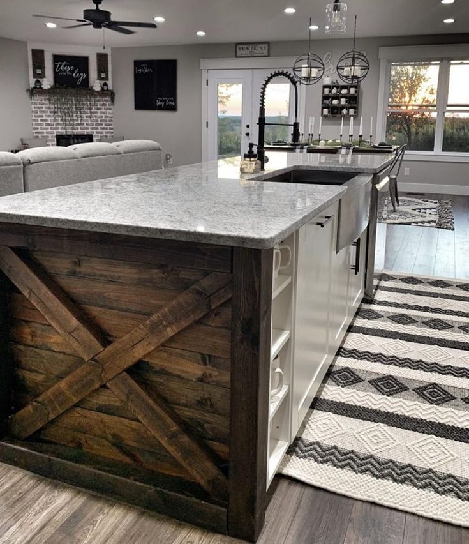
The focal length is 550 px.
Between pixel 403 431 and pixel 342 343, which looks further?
pixel 342 343

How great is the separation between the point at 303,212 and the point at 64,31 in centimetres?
869

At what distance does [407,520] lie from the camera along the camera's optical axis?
5.41ft

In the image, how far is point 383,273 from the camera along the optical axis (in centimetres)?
432

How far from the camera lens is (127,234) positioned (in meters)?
1.53

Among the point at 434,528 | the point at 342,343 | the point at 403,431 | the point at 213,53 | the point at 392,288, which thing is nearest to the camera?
the point at 434,528

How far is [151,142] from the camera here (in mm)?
6012

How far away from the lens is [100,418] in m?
1.75

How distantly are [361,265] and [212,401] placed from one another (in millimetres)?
2133

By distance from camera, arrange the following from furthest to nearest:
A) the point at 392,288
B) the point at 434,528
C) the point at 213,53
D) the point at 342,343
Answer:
the point at 213,53 > the point at 392,288 > the point at 342,343 > the point at 434,528

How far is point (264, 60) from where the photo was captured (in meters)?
9.78

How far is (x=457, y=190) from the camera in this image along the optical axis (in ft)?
30.4

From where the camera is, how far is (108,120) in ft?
36.2

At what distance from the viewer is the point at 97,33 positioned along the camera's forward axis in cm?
920

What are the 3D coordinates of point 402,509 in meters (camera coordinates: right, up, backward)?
(0.51, -0.73, -1.69)

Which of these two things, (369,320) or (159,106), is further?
(159,106)

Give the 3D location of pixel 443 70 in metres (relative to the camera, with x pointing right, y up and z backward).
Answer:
(3.47, 3.34, -9.13)

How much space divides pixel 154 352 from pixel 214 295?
0.28m

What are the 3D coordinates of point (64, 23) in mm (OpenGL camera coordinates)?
(-2575, 3757, -8328)

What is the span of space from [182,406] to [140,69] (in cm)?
1006

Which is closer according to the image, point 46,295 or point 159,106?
point 46,295

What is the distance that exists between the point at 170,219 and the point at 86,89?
392 inches

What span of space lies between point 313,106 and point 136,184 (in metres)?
8.07
